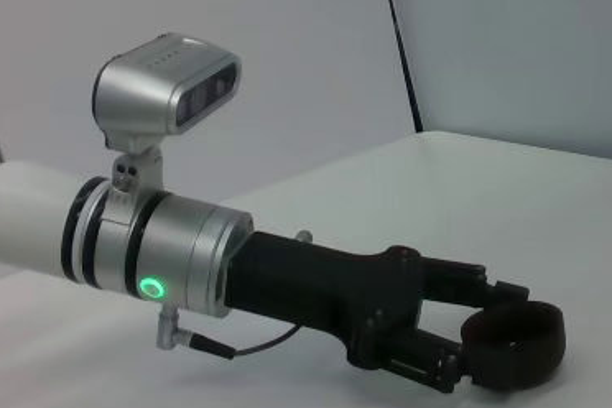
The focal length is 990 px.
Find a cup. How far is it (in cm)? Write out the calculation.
Location: (515, 346)
Edges: (462, 353), (565, 341)
Apparent size = sqrt((565 - 462)^2 + (353 - 341)^2) = 104 px
Actual size: about 5.0 cm
Depth = focal length * actual size / apparent size = 990 * 5.0 / 104 = 47.6 cm
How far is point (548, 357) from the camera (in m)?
0.477
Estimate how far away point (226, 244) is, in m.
0.494
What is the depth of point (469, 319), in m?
0.503
